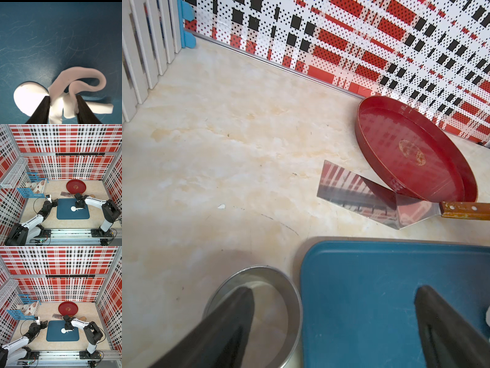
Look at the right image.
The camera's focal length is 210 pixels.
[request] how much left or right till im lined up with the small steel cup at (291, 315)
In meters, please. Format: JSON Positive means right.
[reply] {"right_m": -0.035}
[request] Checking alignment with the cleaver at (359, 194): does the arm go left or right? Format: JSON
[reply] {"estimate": "right"}
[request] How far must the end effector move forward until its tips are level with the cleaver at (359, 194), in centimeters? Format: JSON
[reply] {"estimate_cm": 20.9}
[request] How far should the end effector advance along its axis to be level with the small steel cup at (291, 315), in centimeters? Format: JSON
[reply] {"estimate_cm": 4.8}
